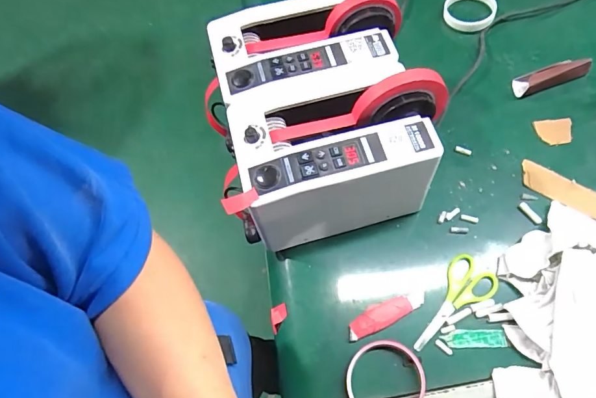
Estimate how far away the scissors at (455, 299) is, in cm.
49.3
